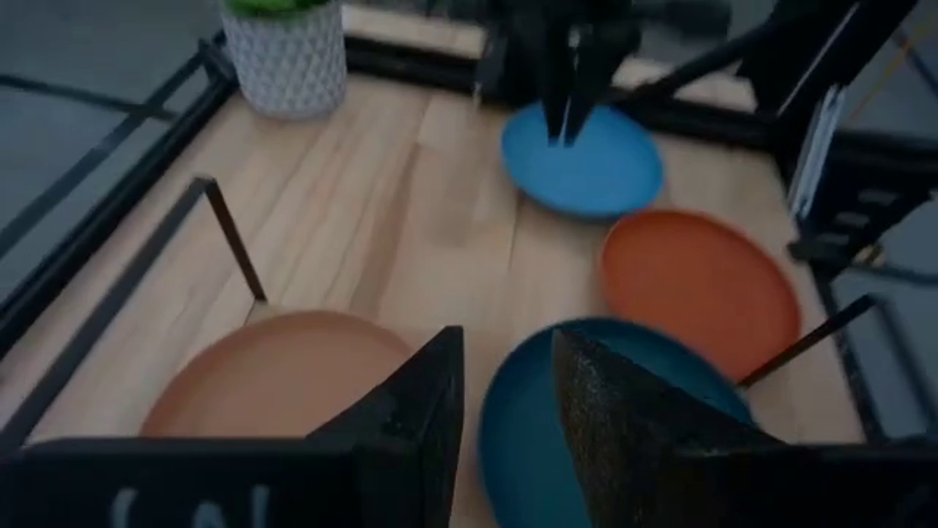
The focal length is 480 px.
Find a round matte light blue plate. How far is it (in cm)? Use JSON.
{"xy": [591, 178], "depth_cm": 58.5}
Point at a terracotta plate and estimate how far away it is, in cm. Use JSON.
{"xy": [271, 382], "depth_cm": 33.4}
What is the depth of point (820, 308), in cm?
50.5
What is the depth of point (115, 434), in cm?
35.2
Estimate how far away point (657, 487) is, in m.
0.061
